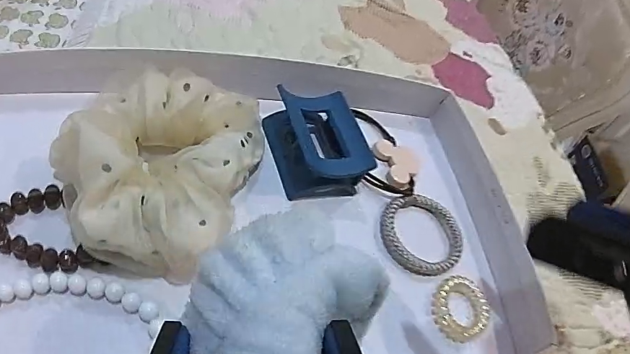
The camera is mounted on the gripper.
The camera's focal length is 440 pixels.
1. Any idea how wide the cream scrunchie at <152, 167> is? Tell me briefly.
About 93mm, judging by the image.
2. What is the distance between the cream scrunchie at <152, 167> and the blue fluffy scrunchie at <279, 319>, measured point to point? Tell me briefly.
Straight line: 128mm.
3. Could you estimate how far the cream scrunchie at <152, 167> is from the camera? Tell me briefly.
Maybe 210mm.
